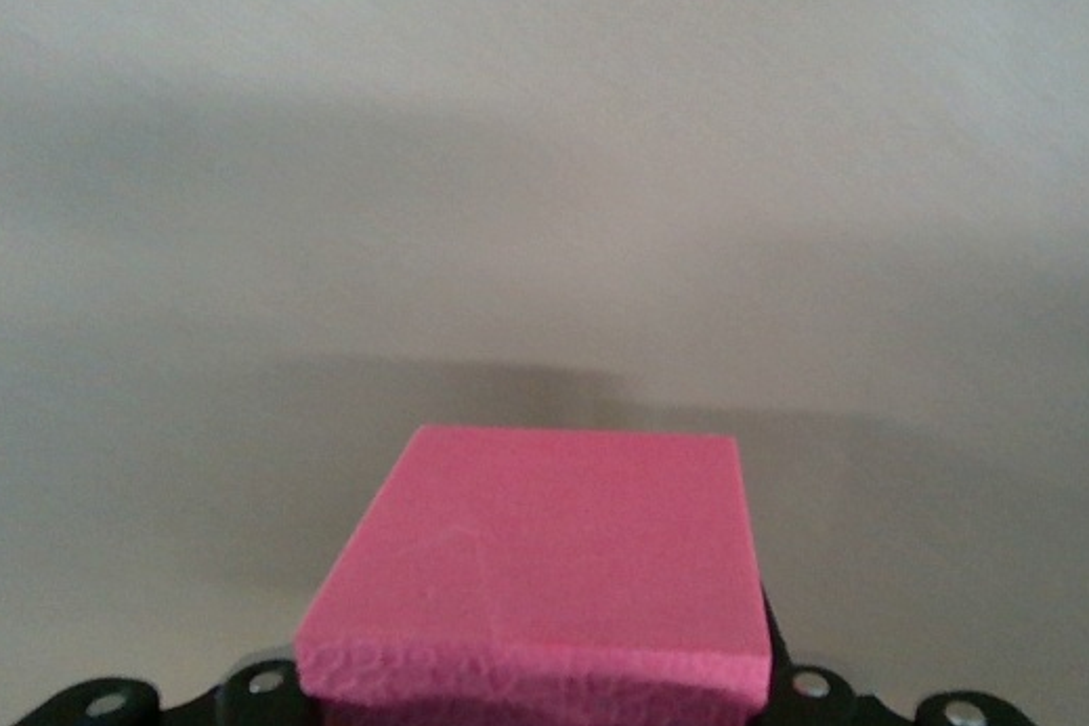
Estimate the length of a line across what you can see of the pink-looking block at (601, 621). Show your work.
Real size ≈ 6.1 cm
Opposite edges: (305, 621), (764, 621)
Size in the image = 764 − 305 = 459 px
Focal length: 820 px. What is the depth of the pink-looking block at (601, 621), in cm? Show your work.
Depth = focal length × real size / size in the image = 820 × 6.1 / 459 = 10.9 cm
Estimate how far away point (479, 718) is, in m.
0.108
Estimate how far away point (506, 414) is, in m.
0.210
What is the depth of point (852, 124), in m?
0.187
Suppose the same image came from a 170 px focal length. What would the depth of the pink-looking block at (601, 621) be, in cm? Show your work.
Depth = focal length × real size / size in the image = 170 × 6.1 / 459 = 2.3 cm
